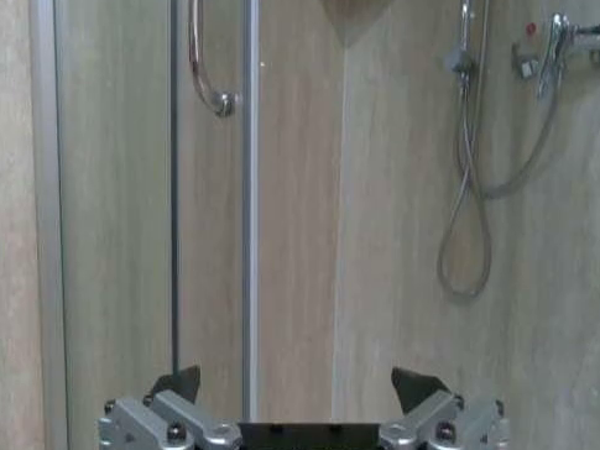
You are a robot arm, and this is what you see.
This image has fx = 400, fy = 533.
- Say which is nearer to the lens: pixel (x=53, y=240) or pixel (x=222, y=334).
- pixel (x=53, y=240)
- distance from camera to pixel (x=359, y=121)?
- 122.8 centimetres
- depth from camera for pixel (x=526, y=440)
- 94.3 centimetres
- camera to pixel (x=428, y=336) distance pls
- 109.0 centimetres
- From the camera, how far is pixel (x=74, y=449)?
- 68.5 centimetres
